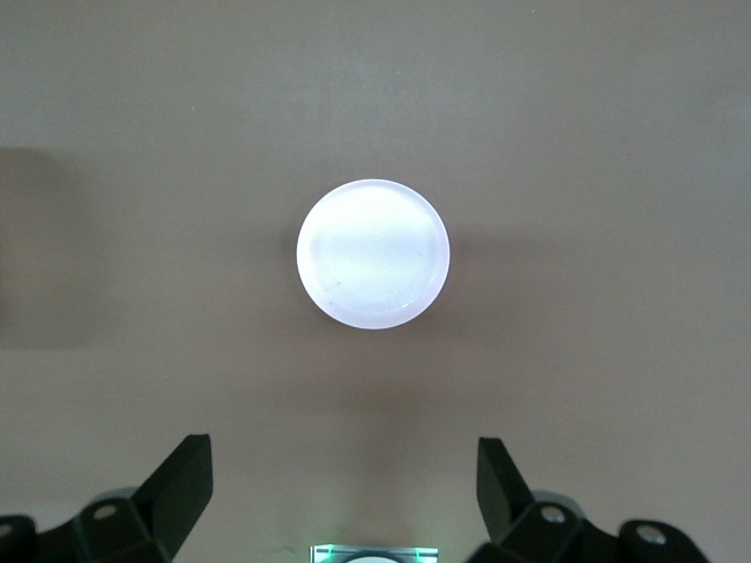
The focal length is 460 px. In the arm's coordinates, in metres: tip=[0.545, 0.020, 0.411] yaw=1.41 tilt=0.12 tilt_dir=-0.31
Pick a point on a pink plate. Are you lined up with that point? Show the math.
Pink plate: pixel (372, 255)
Spot straight below the gripper: (372, 254)
Offset right in the picture ≈ 0.000 m
Offset up in the picture ≈ -0.001 m
Picture right, in the arm's axes = (cos(yaw), sin(yaw)) = (cos(1.41), sin(1.41)) = (0.160, 0.987)
Picture up, in the arm's axes = (-sin(yaw), cos(yaw)) = (-0.987, 0.160)
Move = offset right · picture right + offset up · picture up = 0.000 · (0.160, 0.987) + (-0.001) · (-0.987, 0.160) = (0.001, 0.000) m
Target = tip + move = (0.545, 0.020) + (0.001, 0.000) = (0.546, 0.020) m
Length of the move = √(0.001² + 0.000²) = 0.001 m
Lined up (within 0.02 m)? 0.001 < 0.02, so yes
